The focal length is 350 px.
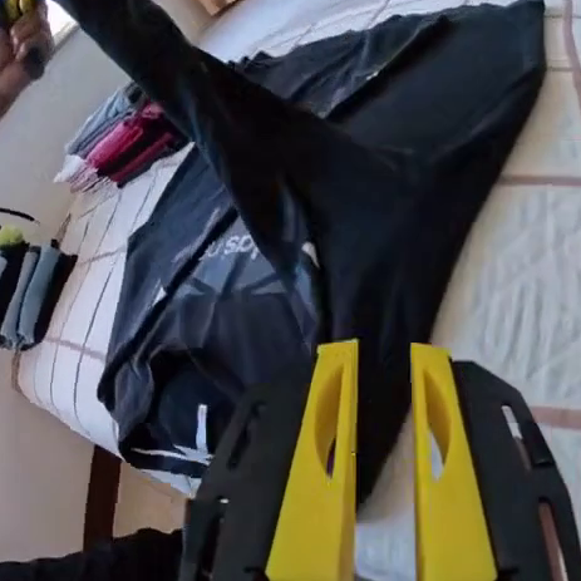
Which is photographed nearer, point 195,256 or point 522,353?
point 522,353

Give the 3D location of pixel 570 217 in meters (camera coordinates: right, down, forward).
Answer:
(0.195, -0.068, 0.204)

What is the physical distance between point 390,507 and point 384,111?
39.7 centimetres

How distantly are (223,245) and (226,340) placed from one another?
12.3 cm

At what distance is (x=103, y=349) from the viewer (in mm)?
527

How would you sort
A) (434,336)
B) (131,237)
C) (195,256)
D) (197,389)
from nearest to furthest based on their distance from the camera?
(434,336) < (197,389) < (195,256) < (131,237)

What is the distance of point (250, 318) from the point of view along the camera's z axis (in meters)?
0.332

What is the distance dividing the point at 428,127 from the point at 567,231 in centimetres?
17.9

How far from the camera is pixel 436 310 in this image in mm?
231

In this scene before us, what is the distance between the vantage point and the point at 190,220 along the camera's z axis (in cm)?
49.7

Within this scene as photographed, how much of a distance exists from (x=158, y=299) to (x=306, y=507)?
417 millimetres

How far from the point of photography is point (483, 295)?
0.707 feet

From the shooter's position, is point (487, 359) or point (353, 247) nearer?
point (487, 359)

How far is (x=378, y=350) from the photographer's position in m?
0.228

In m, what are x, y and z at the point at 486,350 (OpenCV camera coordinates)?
(0.123, 0.034, 0.197)

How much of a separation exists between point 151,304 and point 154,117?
1.432 ft

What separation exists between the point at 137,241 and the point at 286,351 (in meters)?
0.390

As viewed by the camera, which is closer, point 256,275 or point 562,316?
point 562,316

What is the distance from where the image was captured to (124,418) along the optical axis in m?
0.392

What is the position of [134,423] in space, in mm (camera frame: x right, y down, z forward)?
(-183, 136, 370)

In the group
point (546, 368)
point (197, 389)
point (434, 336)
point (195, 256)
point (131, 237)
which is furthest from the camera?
point (131, 237)

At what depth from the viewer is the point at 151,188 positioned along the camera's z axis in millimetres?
705

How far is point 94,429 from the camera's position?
1.645 ft
